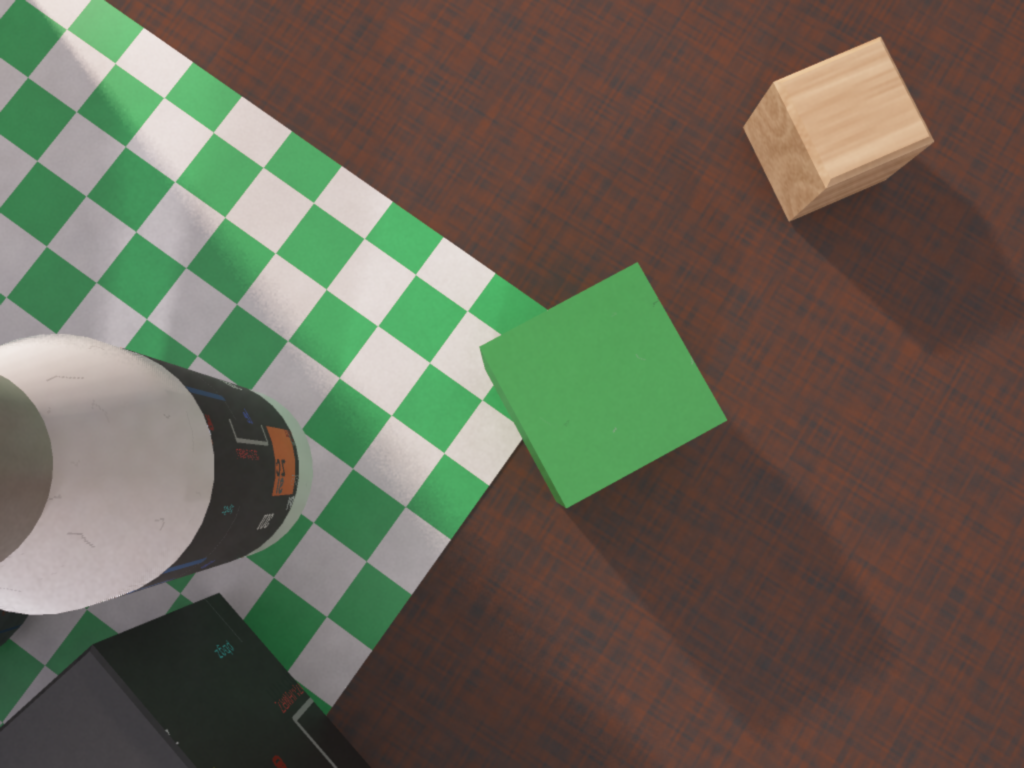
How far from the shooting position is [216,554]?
0.17 meters

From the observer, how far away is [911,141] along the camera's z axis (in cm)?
20.4

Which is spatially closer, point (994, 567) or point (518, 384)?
point (518, 384)

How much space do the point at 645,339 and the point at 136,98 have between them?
163 mm

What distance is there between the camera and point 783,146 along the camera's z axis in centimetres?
21.6

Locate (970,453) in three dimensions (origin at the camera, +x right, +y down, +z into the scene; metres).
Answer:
(0.126, 0.019, 0.226)

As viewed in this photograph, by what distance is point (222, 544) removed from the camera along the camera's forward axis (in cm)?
16.9

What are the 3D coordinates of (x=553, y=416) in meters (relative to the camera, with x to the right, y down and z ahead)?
(0.009, 0.007, 0.185)

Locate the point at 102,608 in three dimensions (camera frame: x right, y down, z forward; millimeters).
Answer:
(-110, 60, 221)

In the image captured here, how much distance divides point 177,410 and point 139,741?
63 mm

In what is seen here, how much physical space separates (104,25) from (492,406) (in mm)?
158

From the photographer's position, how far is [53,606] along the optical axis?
132 mm

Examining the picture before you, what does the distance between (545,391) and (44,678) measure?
0.512 ft

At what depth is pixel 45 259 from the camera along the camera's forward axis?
23.1 cm

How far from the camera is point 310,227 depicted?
23.2 centimetres

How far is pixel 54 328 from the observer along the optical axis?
22.9 cm

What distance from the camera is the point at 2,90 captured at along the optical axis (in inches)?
9.30

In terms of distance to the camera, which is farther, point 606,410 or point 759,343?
point 759,343

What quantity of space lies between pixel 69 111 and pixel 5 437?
17.0cm

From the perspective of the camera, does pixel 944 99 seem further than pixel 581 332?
Yes
